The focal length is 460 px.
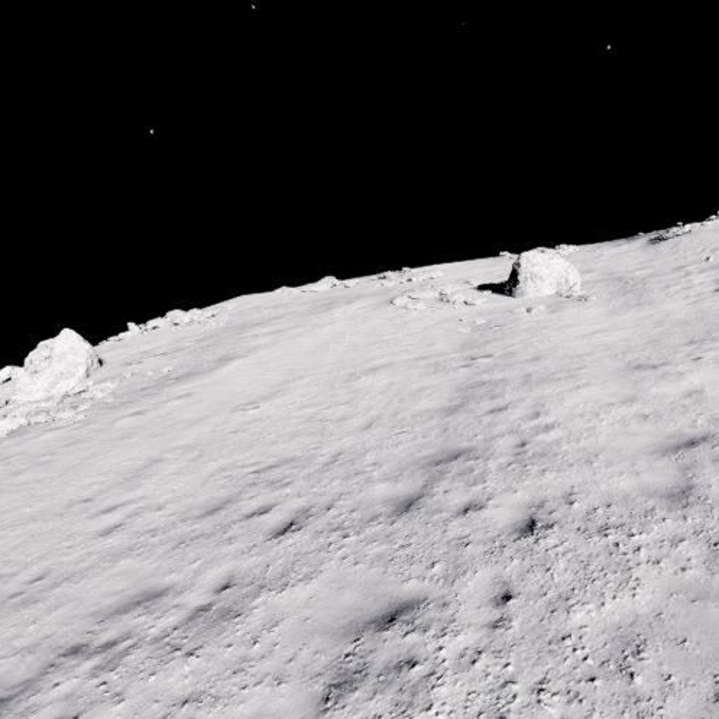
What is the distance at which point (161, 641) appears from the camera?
6304 millimetres

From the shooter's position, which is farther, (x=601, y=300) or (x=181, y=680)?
(x=601, y=300)

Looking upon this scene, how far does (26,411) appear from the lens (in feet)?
64.4

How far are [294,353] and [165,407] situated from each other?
5.44 m

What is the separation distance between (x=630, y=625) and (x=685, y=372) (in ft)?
26.4

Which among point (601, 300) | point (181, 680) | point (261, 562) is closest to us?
point (181, 680)

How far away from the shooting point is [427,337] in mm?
18553

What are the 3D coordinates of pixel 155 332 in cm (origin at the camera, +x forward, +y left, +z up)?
(3168, 1321, 179)

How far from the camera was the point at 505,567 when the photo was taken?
5.76 metres

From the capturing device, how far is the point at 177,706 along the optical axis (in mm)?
5166

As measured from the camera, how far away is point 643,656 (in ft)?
13.5

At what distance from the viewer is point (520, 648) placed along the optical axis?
15.0 feet

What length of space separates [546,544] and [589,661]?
1.80 m

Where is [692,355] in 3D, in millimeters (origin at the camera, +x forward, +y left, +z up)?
(11191, -8576, 104)

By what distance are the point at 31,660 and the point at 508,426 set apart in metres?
8.76

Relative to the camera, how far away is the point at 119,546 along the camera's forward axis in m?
9.24

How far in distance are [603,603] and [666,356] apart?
909 cm

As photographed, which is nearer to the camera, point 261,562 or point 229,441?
point 261,562

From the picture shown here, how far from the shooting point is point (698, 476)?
6.47m

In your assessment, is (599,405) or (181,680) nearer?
(181,680)

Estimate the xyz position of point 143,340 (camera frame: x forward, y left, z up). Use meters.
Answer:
(29.71, 13.07, 1.14)

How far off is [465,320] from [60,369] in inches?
773

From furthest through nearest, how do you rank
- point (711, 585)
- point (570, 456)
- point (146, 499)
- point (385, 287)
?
1. point (385, 287)
2. point (146, 499)
3. point (570, 456)
4. point (711, 585)
